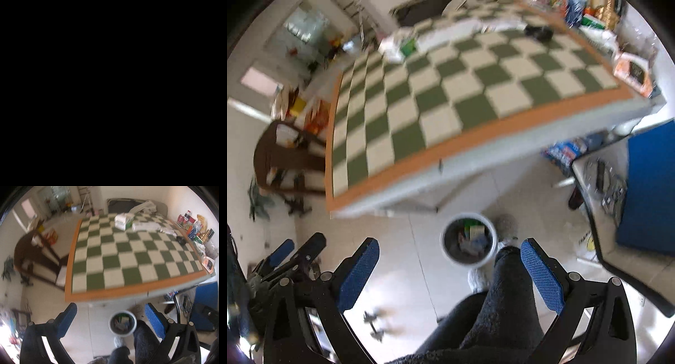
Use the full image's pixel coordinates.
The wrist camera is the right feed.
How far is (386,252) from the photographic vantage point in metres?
1.113

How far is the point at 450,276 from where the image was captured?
3.151ft

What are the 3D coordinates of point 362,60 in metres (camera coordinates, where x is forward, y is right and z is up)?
(0.522, -0.376, 0.566)

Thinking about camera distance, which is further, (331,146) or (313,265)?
(313,265)

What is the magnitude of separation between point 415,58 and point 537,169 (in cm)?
86.0

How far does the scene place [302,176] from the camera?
164.4 centimetres

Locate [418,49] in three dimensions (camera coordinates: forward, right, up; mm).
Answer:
(395, -93, 435)

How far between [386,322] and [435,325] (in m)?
0.435

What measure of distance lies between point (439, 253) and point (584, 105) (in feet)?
3.297

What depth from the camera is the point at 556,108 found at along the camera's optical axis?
0.266 m

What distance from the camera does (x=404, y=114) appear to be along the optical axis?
0.362m

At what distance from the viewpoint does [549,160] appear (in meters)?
0.915

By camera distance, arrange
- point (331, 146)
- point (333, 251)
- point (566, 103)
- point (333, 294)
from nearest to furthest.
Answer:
point (333, 294) < point (566, 103) < point (331, 146) < point (333, 251)

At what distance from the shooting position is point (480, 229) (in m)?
0.819

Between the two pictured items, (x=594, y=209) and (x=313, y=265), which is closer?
(x=594, y=209)

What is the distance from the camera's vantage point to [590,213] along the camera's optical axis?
0.460 metres

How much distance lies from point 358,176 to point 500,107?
0.346 meters
